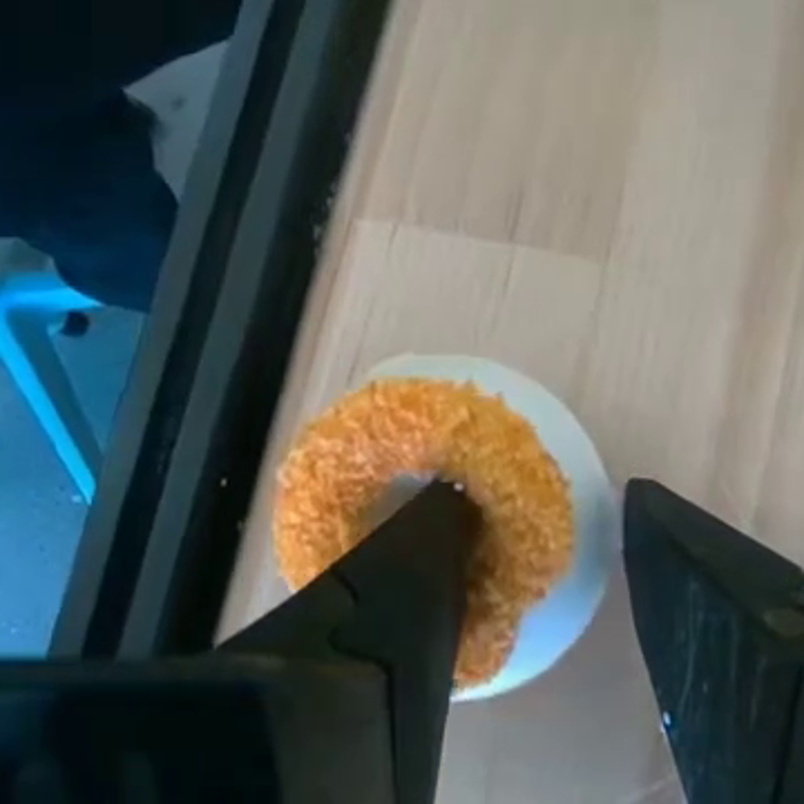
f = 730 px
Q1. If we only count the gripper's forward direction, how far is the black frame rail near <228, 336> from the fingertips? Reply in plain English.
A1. Along where the gripper points, the separation between its tips and the black frame rail near <228, 336> is 2.8 cm.

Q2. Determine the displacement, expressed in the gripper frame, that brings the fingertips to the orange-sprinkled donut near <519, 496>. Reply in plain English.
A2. In the end effector's own frame, reaching the orange-sprinkled donut near <519, 496> takes a move of 0.6 cm to the left, 1.0 cm up and 1.0 cm back.

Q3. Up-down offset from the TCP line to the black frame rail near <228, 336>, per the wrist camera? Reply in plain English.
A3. For the arm to point straight at the black frame rail near <228, 336>, its up/down shift in the gripper's own frame is 2.1 cm up.

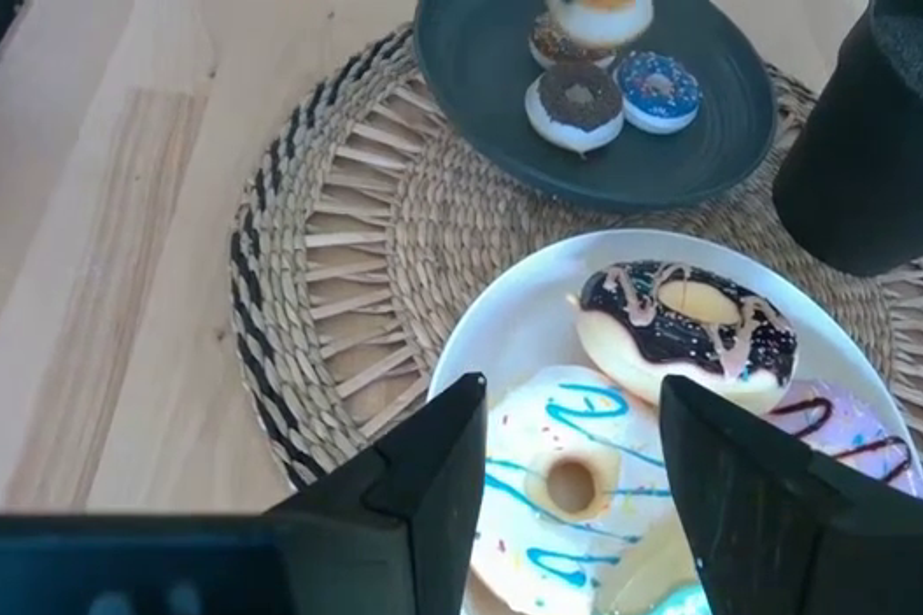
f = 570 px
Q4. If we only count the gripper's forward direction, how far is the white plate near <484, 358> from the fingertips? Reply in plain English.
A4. Along where the gripper points, the separation between its tips and the white plate near <484, 358> is 10.4 cm.

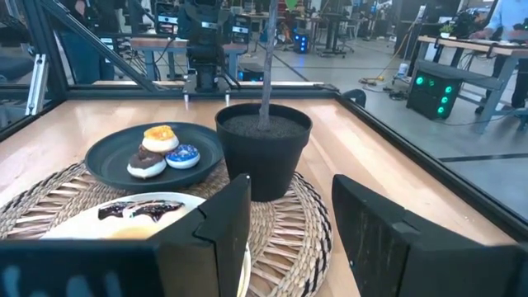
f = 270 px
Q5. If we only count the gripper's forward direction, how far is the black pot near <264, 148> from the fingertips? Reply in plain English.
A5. Along where the gripper points, the separation between its tips and the black pot near <264, 148> is 18.2 cm.

